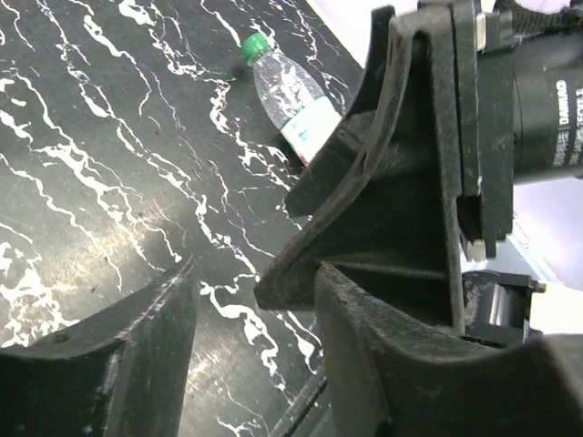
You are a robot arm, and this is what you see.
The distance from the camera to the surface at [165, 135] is 39 centimeters.
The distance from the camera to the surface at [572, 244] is 60 centimeters.
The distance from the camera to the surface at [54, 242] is 31 centimeters.
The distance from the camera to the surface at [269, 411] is 36 centimeters.
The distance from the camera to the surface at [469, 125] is 11 centimeters.
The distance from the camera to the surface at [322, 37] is 54 centimeters.
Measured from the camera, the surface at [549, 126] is 14 centimeters away.
